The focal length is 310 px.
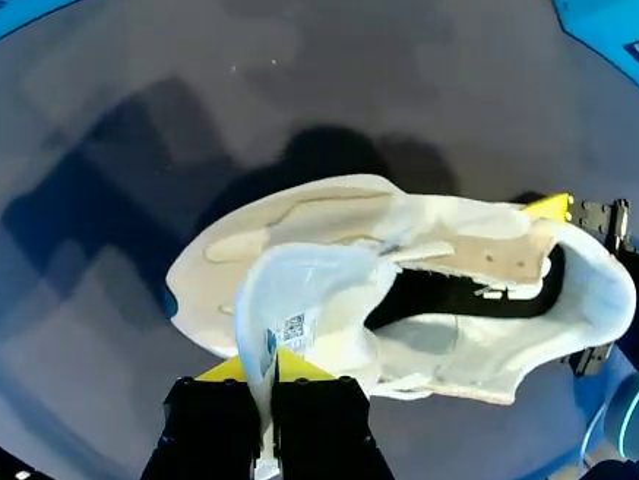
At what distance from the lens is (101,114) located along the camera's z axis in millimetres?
173

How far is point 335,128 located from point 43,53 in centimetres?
27.0

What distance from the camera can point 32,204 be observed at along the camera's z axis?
7.00 inches

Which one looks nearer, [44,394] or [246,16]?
[246,16]

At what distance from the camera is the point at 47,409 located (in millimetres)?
217

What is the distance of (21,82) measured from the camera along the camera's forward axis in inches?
6.04

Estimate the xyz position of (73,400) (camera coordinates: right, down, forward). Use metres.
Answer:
(-0.247, 0.176, 0.216)

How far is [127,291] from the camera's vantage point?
19.9 cm

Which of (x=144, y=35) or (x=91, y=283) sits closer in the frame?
(x=144, y=35)

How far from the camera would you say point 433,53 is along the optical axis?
187mm

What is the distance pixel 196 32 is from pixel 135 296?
0.20 metres

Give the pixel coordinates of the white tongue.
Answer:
[294, 289]

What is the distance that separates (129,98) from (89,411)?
307 mm

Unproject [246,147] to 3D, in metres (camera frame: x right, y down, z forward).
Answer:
(-0.046, -0.060, 0.189)

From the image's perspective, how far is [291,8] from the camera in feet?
0.57

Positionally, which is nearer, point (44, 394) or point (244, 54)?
point (244, 54)

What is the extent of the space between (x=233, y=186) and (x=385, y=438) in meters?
0.26

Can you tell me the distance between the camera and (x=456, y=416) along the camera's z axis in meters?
0.25
